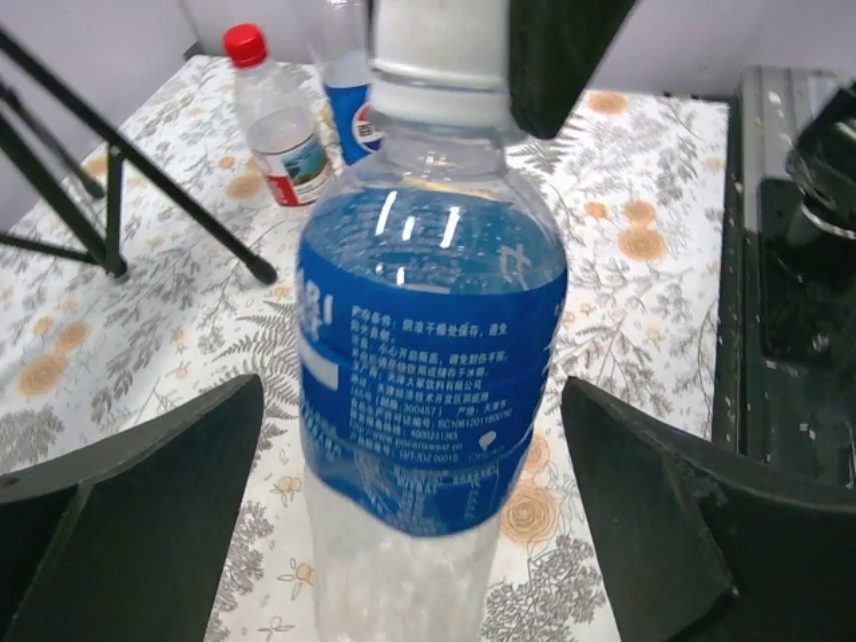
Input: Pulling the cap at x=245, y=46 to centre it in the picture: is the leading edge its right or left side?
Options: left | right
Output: right
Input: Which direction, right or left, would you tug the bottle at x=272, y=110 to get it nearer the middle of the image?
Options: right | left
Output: right
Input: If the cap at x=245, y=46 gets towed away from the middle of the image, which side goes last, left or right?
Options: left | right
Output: right
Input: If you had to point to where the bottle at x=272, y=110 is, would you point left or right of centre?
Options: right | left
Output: left
